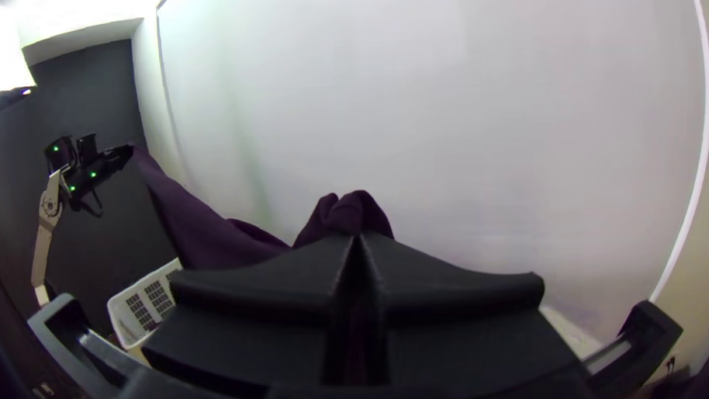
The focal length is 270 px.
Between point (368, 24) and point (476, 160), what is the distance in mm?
378

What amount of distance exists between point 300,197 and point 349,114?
12.92 inches

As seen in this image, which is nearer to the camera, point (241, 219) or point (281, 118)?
point (281, 118)

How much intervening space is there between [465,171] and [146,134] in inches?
69.25

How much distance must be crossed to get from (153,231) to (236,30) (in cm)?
146.7

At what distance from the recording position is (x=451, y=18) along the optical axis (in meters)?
0.404

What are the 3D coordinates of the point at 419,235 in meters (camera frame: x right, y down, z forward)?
(0.166, 0.096, 0.674)

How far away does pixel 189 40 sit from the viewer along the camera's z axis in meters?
0.775

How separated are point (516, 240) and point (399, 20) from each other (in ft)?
1.841

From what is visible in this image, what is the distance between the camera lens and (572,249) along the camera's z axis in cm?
47.3

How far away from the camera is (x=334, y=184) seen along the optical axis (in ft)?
2.411

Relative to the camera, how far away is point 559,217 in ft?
1.531

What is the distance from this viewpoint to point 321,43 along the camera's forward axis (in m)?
0.560

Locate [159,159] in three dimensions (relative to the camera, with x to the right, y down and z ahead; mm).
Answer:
(-1194, -201, 1296)

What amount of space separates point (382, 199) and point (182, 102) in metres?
0.971

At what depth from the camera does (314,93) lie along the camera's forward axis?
0.635 metres

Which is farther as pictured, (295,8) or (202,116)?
(202,116)

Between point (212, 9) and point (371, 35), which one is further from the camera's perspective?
point (212, 9)

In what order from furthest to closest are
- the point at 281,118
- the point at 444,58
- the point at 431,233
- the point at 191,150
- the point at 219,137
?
the point at 191,150, the point at 219,137, the point at 281,118, the point at 431,233, the point at 444,58

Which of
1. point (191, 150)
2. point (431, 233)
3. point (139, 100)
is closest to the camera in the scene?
point (431, 233)

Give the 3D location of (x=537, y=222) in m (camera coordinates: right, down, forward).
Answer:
(0.412, 0.065, 0.501)

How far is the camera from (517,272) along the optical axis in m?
0.575

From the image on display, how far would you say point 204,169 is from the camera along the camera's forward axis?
1048mm
